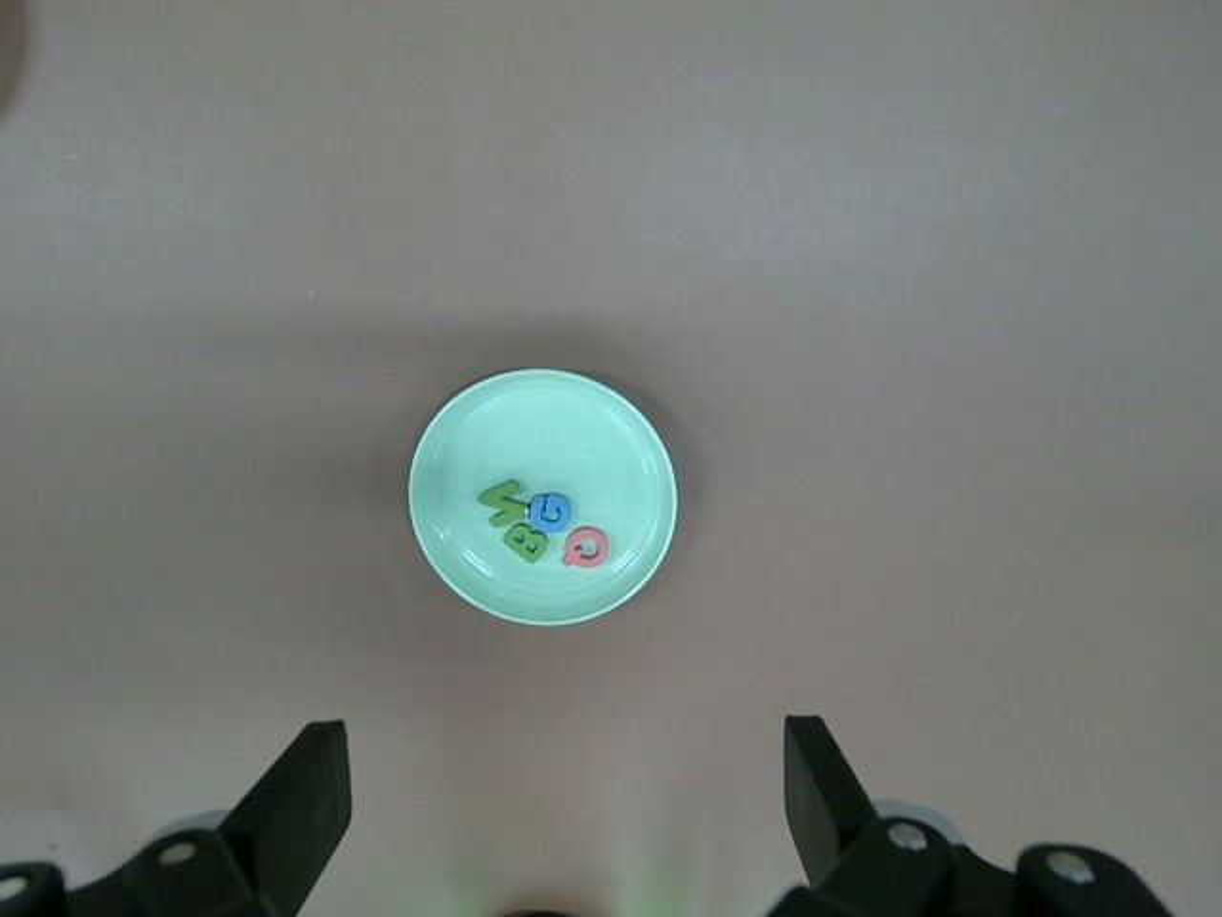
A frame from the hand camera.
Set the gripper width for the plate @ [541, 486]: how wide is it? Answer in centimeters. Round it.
I'd say 20 cm.

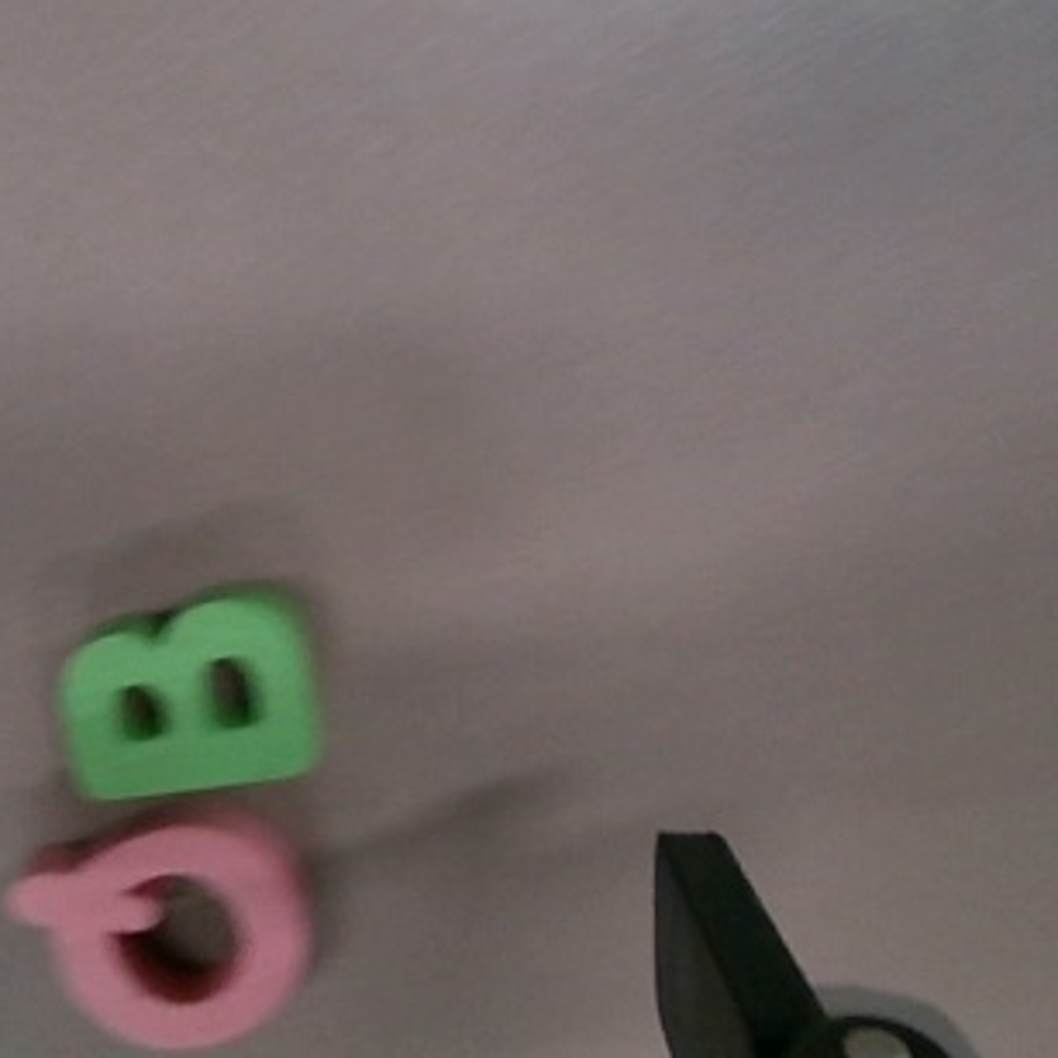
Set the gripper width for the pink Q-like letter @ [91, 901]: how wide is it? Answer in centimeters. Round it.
I'd say 3 cm.

